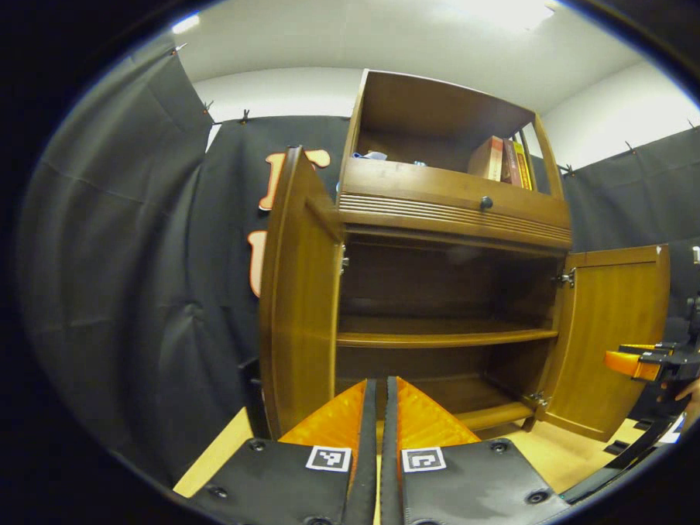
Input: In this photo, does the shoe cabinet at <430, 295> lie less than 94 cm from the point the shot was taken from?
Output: yes
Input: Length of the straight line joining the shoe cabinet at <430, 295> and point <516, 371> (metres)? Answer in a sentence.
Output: The shoe cabinet at <430, 295> and point <516, 371> sit about 0.394 m from each other.
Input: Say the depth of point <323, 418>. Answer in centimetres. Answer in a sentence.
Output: The distance between the lens and point <323, 418> is 8.8 cm.
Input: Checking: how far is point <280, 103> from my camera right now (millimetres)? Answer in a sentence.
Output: The range from the camera to point <280, 103> is 1112 mm.
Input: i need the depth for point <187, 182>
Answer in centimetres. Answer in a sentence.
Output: In camera coordinates, point <187, 182> has a depth of 80.6 cm.
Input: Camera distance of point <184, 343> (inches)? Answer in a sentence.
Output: Point <184, 343> appears at a camera distance of 29.4 in.
